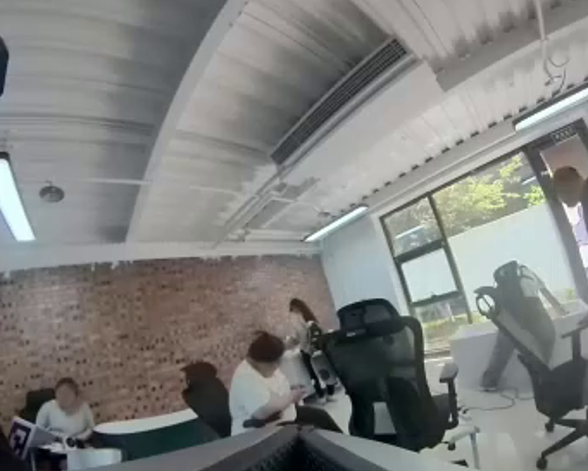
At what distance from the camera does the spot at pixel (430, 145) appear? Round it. Approximately 4.9 meters.
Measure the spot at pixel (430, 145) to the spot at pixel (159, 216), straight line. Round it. Just about 5.4 meters.
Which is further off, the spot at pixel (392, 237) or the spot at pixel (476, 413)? The farther one is the spot at pixel (392, 237).
